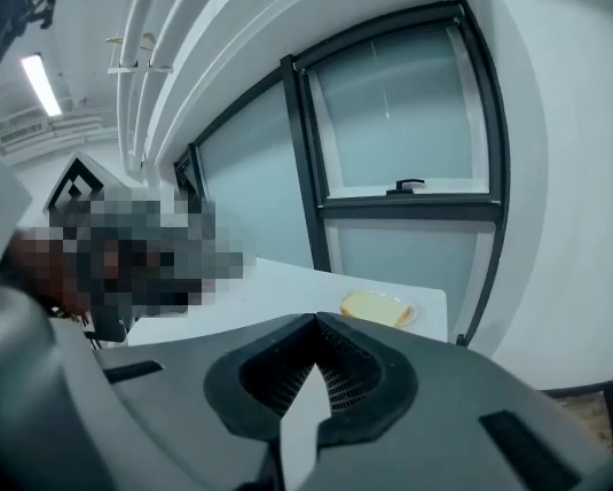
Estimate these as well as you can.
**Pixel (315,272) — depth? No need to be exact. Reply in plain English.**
Depth: 60 centimetres.

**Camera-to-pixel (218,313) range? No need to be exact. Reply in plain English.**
The depth is 47 centimetres.

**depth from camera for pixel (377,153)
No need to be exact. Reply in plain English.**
It's 70 centimetres away.

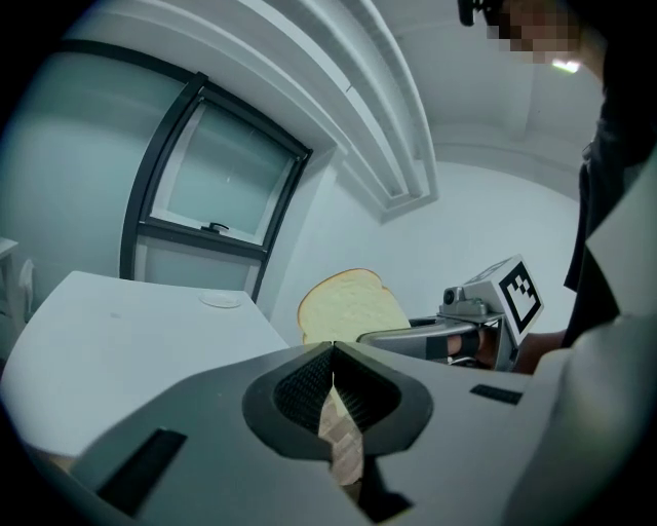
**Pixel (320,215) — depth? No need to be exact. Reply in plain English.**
Depth: 100 centimetres.

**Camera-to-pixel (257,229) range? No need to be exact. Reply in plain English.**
The depth is 107 centimetres.

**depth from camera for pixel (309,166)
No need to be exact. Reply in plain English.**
It's 103 centimetres away.

